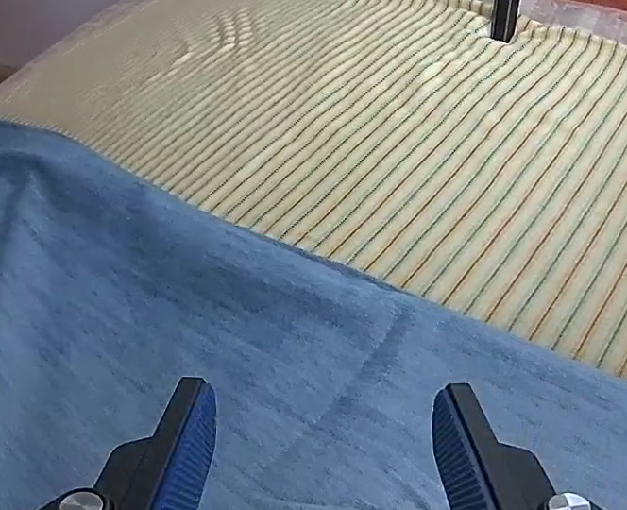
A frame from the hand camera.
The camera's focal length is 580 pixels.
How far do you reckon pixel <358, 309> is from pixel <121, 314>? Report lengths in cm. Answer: 10.5 cm
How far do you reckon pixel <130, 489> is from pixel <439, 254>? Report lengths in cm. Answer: 18.2 cm
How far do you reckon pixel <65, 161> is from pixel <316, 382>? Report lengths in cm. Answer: 21.0 cm
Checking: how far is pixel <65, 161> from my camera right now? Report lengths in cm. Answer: 31.7 cm
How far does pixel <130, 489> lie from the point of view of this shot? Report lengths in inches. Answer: 3.2 in
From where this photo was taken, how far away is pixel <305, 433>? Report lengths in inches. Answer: 7.5 in
